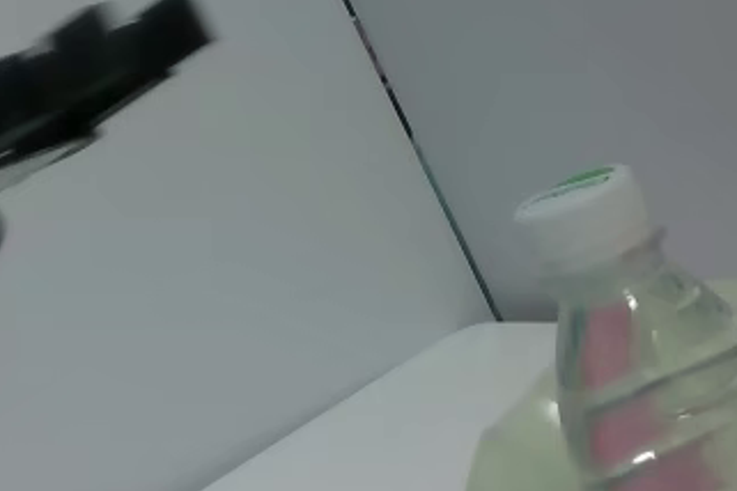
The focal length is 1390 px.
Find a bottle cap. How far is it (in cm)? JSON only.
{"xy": [586, 219], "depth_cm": 33.7}
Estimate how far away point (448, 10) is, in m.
0.863
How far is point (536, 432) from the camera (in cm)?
58.5
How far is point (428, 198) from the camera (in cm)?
98.0
